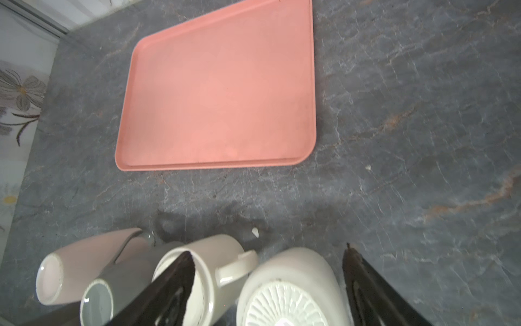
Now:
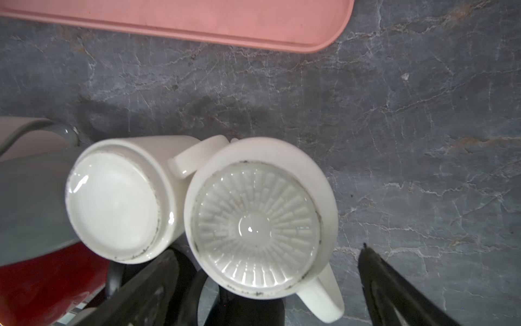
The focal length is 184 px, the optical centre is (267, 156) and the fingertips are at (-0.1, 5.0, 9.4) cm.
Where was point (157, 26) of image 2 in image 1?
[204, 162]
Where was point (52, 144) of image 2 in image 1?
[140, 246]
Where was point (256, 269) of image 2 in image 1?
out of view
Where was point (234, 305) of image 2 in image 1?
out of view
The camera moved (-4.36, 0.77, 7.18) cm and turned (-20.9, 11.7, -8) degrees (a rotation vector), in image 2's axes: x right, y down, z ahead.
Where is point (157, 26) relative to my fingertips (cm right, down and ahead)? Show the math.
Match in image 1: (204, 162)
Lens distortion: small, but non-square pixels can throw off triangulation
Estimated depth ≈ 18.0 cm
Right of the camera ≈ -10.8 cm
Down from the camera ≈ -12.0 cm
From the fingertips = (right, down, depth) − fingertips = (-10.8, -12.0, 18.0) − (-0.1, 5.0, 9.4) = (-10.7, -17.0, 8.6) cm
Would closing now pinch that exact spot? no
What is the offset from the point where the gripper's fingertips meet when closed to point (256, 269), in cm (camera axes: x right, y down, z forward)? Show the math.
Match in image 1: out of view, so can't triangulate
Estimated depth ≈ 9.2 cm
Right of the camera ≈ -0.6 cm
Down from the camera ≈ 5.3 cm
From the fingertips = (right, down, depth) − fingertips = (-0.6, 5.3, 9.2) − (-0.1, 5.0, 9.4) = (-0.5, 0.3, -0.2) cm
Would closing now pinch that exact spot? yes
